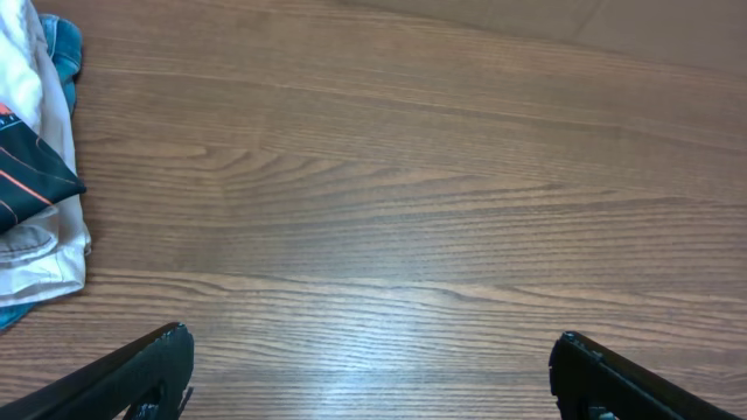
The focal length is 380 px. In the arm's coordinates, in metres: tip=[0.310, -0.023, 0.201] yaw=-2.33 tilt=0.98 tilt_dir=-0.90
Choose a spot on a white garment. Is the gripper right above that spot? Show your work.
White garment: at (44, 245)
Where the gripper would land: (313, 395)
Offset right in the picture ≈ -0.184 m
Offset up in the picture ≈ 0.082 m
Picture right, in the arm's axes = (cos(yaw), sin(yaw)) = (cos(-2.33), sin(-2.33)) = (-0.688, -0.725)
Picture up, in the arm's axes = (-sin(yaw), cos(yaw)) = (0.725, -0.688)
Move = offset right × picture right + offset up × picture up = -0.184 × (-0.688, -0.725) + 0.082 × (0.725, -0.688) = (0.186, 0.077) m
Goal = tip + move = (0.310, -0.023) + (0.186, 0.077) = (0.496, 0.054) m
Length of the move = √(0.186² + 0.077²) = 0.201 m
Lined up (within 0.02 m)? 0.201 ≥ 0.02, so no
